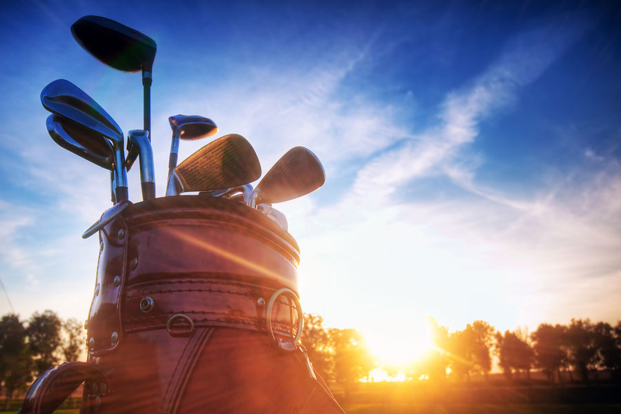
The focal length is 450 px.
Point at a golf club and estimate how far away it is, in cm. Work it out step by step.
Position in the image: (119, 56)
Edge pixels: (99, 16), (150, 137)
Span in pixels = sqrt((150 - 99)^2 + (137 - 16)^2) = 131 px
True span ≈ 17.8 cm
Distance from the camera = focal length * true span / span in pixels = 450 * 17.8 / 131 = 61.1 cm
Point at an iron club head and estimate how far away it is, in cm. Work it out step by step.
Position in the image: (89, 121)
Edge pixels: (54, 81), (126, 198)
Span in pixels = sqrt((126 - 54)^2 + (198 - 81)^2) = 137 px
True span ≈ 15.0 cm
Distance from the camera = focal length * true span / span in pixels = 450 * 15.0 / 137 = 49.3 cm
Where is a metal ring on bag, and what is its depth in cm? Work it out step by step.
Position in the image: (270, 316)
Edge pixels: (281, 288), (288, 350)
Span in pixels = sqrt((288 - 281)^2 + (350 - 288)^2) = 62 px
True span ≈ 6.0 cm
Distance from the camera = focal length * true span / span in pixels = 450 * 6.0 / 62 = 43.5 cm
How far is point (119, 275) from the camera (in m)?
0.421
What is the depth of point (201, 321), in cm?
39.5
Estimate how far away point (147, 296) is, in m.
0.402
